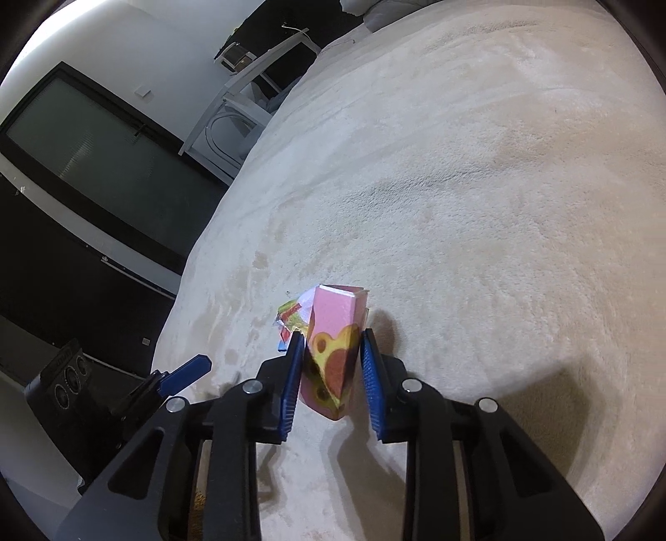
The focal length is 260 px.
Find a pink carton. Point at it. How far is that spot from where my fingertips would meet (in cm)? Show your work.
Where the fingertips would meet: pixel (331, 346), depth ≈ 12.9 cm
Pink carton: pixel (336, 326), depth ≈ 10.2 cm
Forward = object depth - fingertip depth = 10.2 - 12.9 = -2.7 cm
Right of the fingertips ≈ 0.2 cm
Down from the fingertips ≈ -1.6 cm
Total distance = √(forward² + right² + down²) = √((-2.7)² + 0.2² + (-1.6)²) = 3.1 cm
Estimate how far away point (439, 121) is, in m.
0.174
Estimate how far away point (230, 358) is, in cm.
25.1
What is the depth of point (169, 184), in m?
1.175
